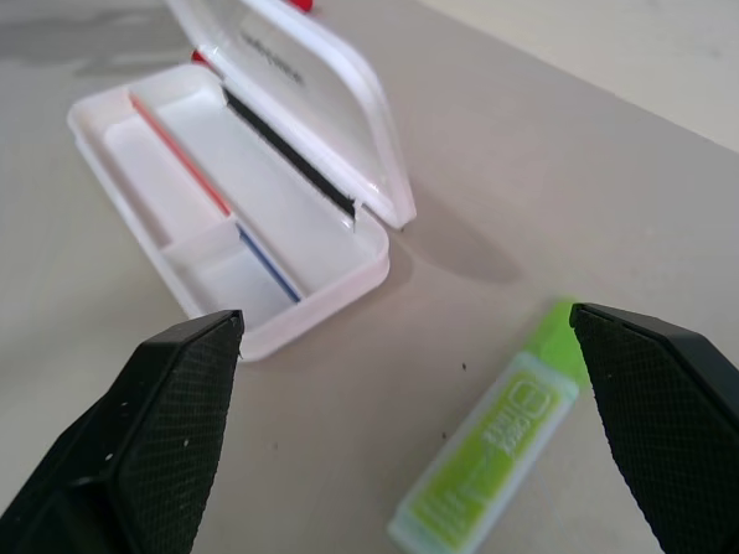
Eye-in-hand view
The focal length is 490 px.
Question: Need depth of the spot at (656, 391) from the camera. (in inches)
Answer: Depth: 2.9 inches.

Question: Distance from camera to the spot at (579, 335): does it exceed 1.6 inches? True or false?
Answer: true

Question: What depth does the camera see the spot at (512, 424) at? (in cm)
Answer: It's about 17.5 centimetres away.

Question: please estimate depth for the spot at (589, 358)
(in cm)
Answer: Around 9.6 centimetres.

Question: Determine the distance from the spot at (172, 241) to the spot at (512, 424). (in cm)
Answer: 17.5 centimetres or so.

